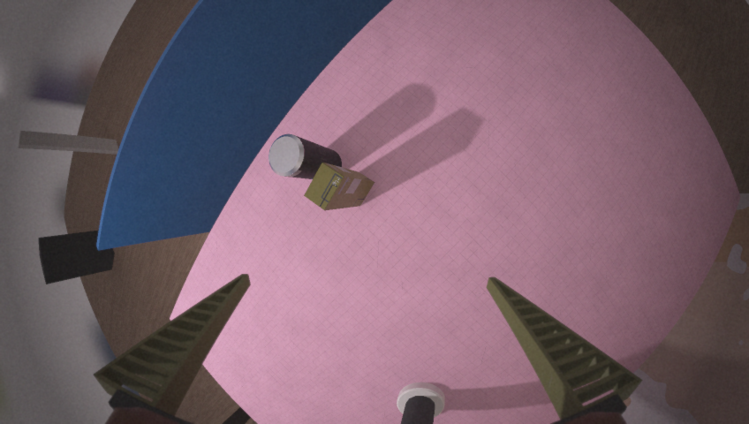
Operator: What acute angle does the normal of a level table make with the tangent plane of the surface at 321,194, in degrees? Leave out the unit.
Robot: 90
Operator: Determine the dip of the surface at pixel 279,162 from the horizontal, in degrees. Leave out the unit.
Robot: 0
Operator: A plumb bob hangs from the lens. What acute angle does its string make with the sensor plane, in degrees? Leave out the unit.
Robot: 75
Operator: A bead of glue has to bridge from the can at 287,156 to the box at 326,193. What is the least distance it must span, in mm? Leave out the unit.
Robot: 26
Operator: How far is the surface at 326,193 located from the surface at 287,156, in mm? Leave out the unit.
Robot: 70
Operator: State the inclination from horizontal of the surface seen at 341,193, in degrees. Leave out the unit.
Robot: 90
